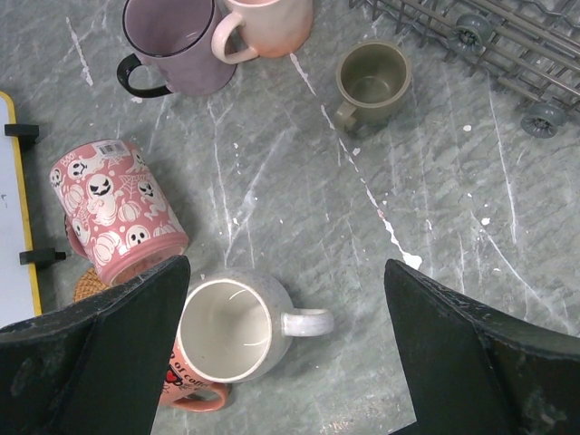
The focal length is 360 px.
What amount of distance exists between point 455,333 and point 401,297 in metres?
0.040

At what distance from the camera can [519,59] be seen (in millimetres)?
316

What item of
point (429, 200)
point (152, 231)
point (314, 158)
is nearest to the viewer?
point (152, 231)

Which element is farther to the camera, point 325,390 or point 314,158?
point 314,158

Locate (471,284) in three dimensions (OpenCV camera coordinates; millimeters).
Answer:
(172, 61, 332)

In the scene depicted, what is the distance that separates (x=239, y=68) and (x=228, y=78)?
1.9 cm

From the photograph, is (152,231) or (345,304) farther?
(345,304)

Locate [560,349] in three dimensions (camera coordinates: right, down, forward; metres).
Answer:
(0.052, 0.025, 0.067)

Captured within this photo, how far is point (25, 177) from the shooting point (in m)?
0.417

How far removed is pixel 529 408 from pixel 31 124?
491 mm

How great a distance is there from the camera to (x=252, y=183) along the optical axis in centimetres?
37.7

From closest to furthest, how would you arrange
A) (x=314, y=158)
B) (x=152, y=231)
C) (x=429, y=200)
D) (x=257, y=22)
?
1. (x=152, y=231)
2. (x=257, y=22)
3. (x=429, y=200)
4. (x=314, y=158)

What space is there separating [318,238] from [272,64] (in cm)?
20.0

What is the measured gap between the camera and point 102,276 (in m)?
0.306

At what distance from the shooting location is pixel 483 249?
1.099 feet

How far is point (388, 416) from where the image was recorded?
1.073ft

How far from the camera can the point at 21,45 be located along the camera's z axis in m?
0.446

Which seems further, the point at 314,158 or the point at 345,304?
the point at 314,158

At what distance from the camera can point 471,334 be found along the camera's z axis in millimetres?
83

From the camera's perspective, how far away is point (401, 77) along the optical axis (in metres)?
0.329

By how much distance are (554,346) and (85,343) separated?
0.096 meters

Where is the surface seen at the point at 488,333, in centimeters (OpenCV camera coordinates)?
(4.3, 2.5, 7.7)

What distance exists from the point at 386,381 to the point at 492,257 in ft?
0.503
